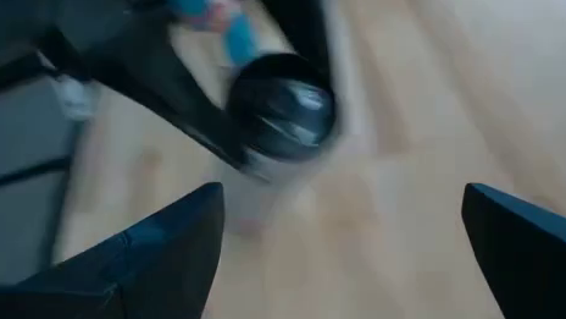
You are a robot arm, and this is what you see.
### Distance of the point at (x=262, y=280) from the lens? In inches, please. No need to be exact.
11in

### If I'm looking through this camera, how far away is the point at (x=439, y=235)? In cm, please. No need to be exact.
26cm

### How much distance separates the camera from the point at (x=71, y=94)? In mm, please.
469mm

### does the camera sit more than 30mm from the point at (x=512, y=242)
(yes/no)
Yes

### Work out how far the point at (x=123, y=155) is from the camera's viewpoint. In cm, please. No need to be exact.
41cm

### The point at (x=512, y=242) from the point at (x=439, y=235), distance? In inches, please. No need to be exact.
7in

